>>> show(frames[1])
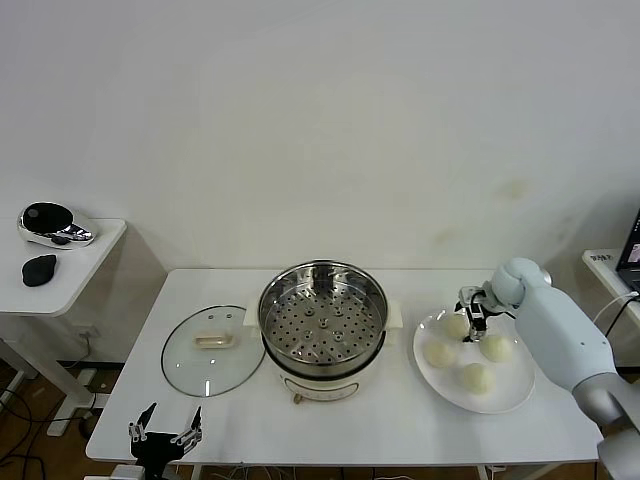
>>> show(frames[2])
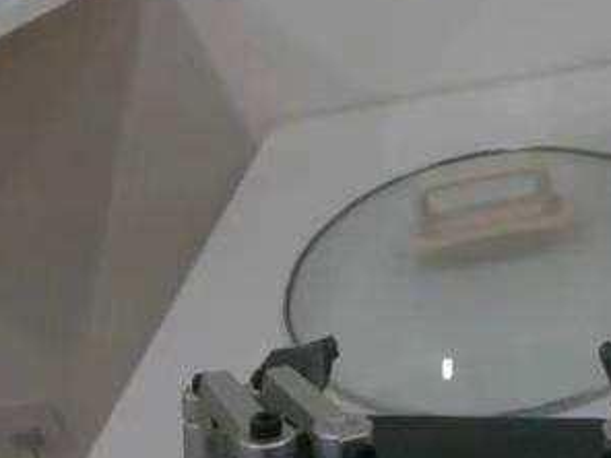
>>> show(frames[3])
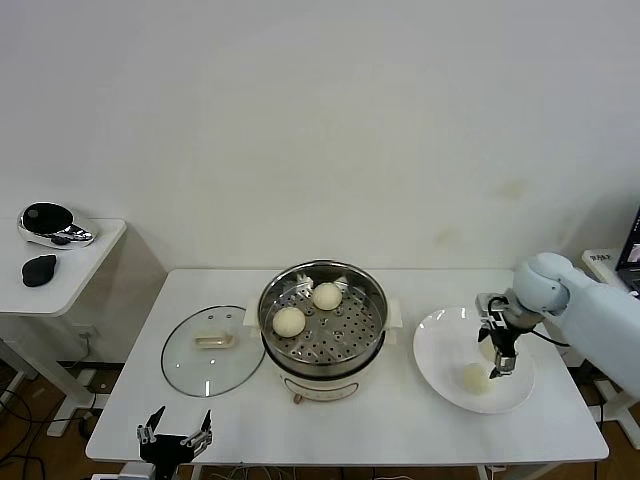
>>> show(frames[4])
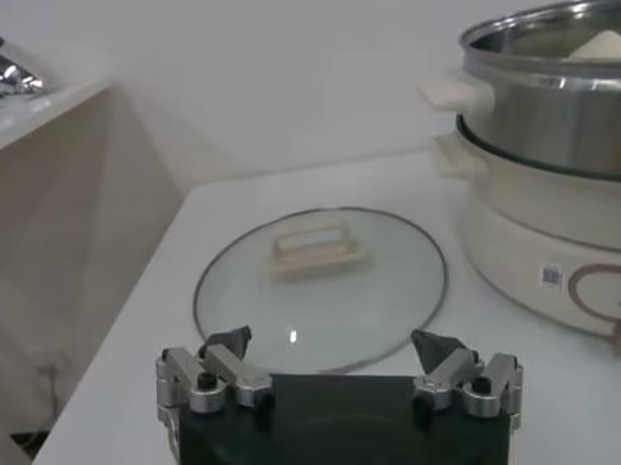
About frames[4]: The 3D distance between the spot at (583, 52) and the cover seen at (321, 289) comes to 35 cm.
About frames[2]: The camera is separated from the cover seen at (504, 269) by 42 cm.
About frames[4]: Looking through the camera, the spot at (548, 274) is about 33 cm away.
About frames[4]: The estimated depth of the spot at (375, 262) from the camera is 47 cm.
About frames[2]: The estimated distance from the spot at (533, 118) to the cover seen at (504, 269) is 23 cm.
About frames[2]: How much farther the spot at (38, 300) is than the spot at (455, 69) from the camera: 30 cm.
